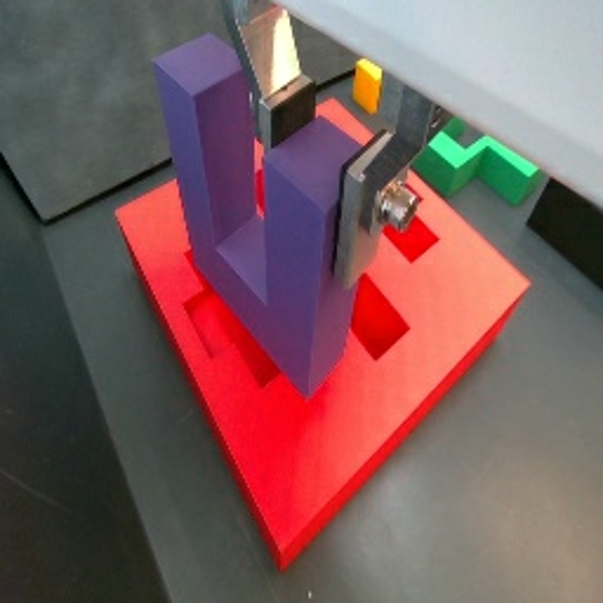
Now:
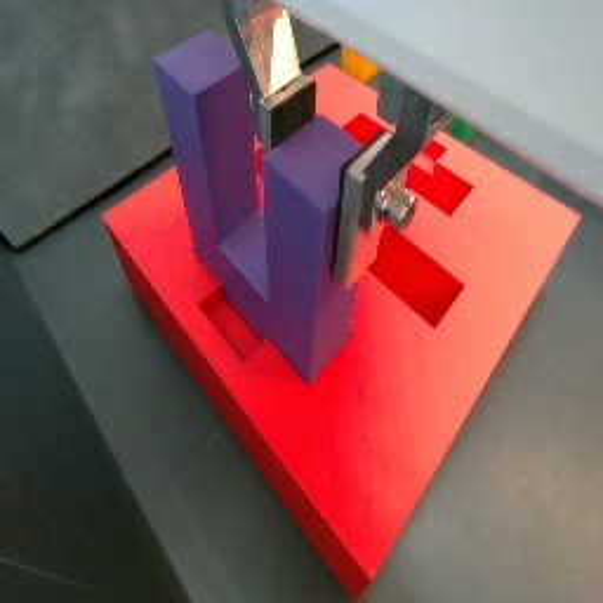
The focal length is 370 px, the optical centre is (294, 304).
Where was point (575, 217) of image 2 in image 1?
[525, 283]
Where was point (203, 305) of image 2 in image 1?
[186, 305]
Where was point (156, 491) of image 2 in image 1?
[135, 450]
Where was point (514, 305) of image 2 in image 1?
[450, 353]
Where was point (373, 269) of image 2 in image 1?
hidden
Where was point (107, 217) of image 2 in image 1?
[118, 210]
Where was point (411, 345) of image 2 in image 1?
[352, 371]
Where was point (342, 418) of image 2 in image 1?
[284, 421]
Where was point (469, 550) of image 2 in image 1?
[384, 552]
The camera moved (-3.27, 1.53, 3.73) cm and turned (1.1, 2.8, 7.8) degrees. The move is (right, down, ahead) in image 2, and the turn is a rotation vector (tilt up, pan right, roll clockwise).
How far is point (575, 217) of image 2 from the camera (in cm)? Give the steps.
Same point in image 1: (525, 283)
Lens distortion: small, but non-square pixels can throw off triangulation
Estimated depth ~ 24.3 cm
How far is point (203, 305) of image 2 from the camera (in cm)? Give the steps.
Same point in image 1: (186, 305)
Lens distortion: small
Without the rotation = (186, 305) rotated by (-1.1, -2.8, -7.8) degrees = (168, 328)
Parallax in x = 168 - 203 = -35 px
Pixels from centre = 168 - 294 = -126 px
Depth = (focal length * move right - pixels from centre * move ahead) / parallax = (370 * (-3.27) - (-126) * 3.73) / (-35) = (-1209.9 - (-469.98)) / (-35) = -739.92 / (-35) = 21.1 cm
